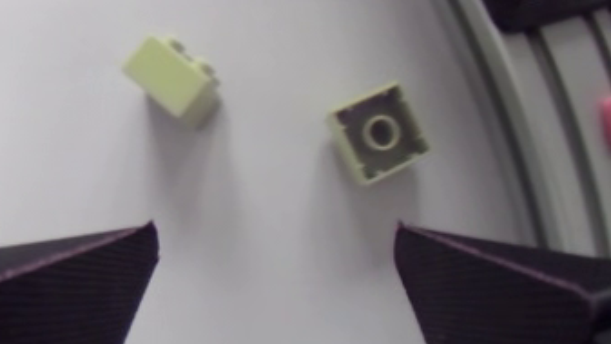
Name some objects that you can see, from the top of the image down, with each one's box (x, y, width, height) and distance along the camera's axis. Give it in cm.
light green toy block: [123, 38, 96, 91], 15.0 cm
light green toy block: [328, 83, 102, 102], 15.7 cm

